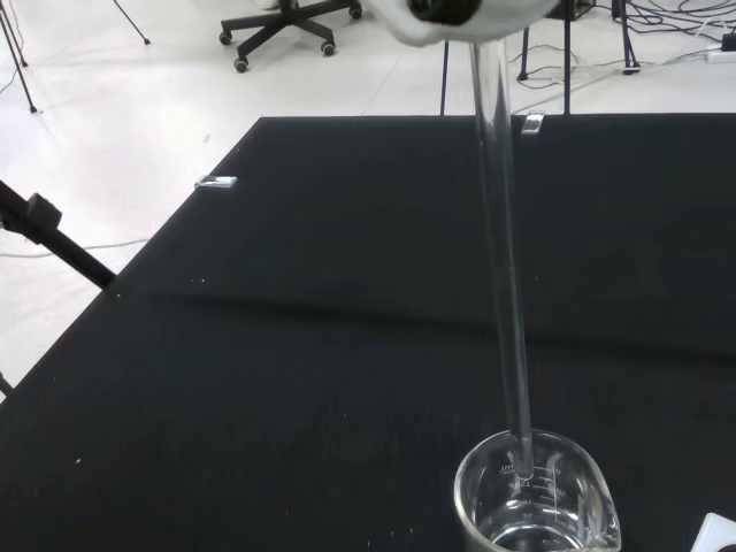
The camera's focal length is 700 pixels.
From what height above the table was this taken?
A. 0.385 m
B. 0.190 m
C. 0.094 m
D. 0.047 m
A.
